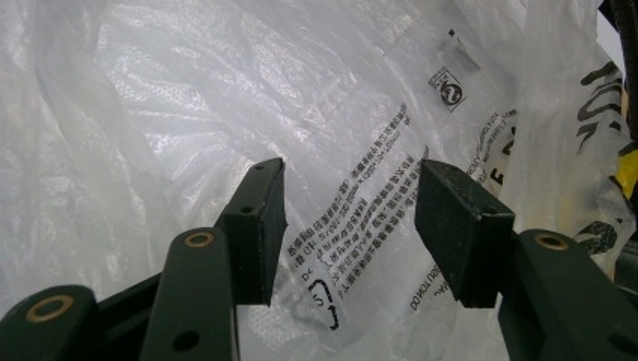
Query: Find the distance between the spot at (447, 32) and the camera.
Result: 0.202m
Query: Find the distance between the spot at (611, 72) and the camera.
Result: 0.174m
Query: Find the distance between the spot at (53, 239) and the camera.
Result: 0.086m
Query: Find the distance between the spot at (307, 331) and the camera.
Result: 0.107m
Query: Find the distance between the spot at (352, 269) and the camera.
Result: 0.123m
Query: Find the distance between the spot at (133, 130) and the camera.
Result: 0.103m
